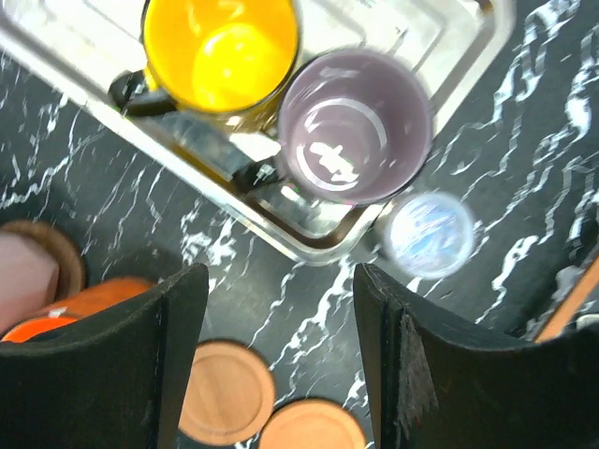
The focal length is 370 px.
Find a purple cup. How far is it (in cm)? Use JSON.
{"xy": [354, 125], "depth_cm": 27.8}
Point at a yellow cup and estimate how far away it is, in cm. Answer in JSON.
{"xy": [223, 55], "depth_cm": 27.2}
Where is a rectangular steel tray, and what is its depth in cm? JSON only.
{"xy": [76, 44], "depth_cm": 28.1}
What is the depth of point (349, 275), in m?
0.30
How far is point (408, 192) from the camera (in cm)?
29.5
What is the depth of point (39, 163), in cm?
29.0
